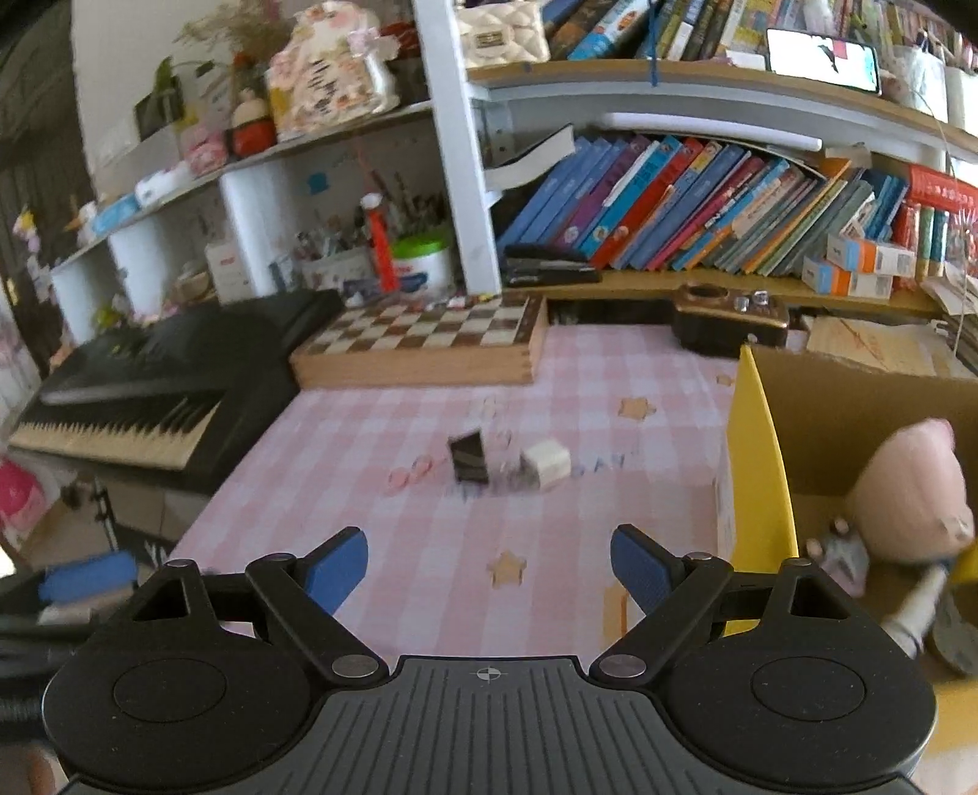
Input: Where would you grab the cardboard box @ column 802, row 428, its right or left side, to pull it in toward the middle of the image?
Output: left
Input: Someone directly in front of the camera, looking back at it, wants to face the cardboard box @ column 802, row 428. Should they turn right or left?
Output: left
